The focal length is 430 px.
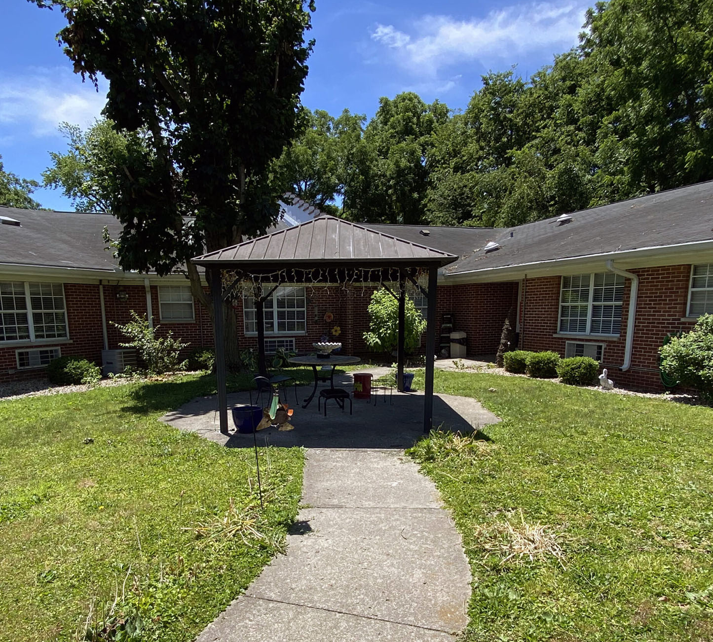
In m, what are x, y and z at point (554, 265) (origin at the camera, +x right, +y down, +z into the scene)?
(4.77, -1.41, 10.77)

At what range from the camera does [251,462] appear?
531 centimetres

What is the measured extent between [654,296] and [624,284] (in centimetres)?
87

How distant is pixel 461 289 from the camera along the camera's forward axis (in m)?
15.2

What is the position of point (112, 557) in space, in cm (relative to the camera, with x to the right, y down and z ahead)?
(-189, 181, 326)

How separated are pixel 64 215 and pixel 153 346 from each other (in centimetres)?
790

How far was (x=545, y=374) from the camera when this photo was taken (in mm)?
11447

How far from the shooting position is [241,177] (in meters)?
9.89

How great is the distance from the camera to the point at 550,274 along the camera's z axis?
12.1 meters

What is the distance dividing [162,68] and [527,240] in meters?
12.2

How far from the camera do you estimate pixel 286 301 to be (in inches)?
553

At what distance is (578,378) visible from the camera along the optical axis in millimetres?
10401

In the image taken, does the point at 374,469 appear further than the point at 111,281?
No

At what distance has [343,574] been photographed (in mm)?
3251

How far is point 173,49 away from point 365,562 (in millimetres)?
10541

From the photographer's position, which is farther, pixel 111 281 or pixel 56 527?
pixel 111 281

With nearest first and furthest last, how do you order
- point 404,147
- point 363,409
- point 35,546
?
point 35,546
point 363,409
point 404,147

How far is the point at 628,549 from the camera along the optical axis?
358 cm

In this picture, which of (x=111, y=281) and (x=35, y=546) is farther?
(x=111, y=281)

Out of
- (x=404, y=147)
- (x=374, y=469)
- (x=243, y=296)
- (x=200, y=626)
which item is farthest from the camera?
(x=404, y=147)

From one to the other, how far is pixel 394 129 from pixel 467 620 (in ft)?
108

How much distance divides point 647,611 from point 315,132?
33.0 meters

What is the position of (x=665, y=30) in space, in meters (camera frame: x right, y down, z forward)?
(13.91, -13.25, 19.78)
